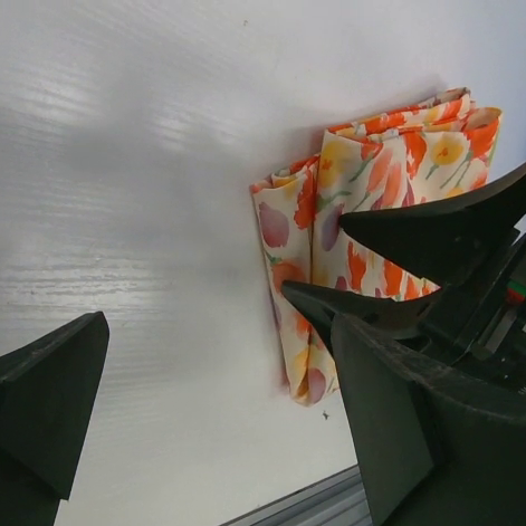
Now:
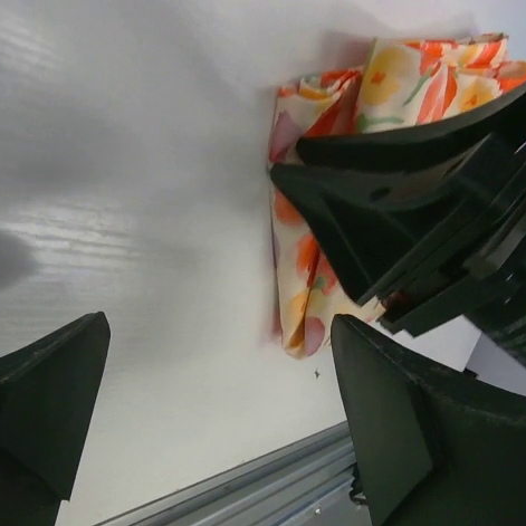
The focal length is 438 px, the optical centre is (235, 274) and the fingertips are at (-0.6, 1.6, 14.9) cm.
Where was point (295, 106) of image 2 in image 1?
[270, 196]
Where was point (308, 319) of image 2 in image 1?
[310, 370]
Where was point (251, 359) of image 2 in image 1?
[261, 409]
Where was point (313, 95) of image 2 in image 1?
[284, 186]
